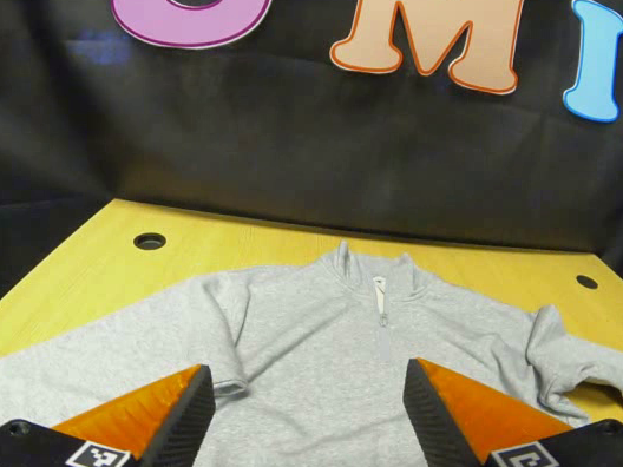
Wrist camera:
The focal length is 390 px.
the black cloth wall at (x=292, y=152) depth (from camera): 57.1 centimetres
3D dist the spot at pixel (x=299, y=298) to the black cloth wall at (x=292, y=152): 25.7 centimetres
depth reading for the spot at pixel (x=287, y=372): 36.3 centimetres
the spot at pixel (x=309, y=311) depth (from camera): 45.3 centimetres
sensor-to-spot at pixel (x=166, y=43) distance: 46.4 centimetres
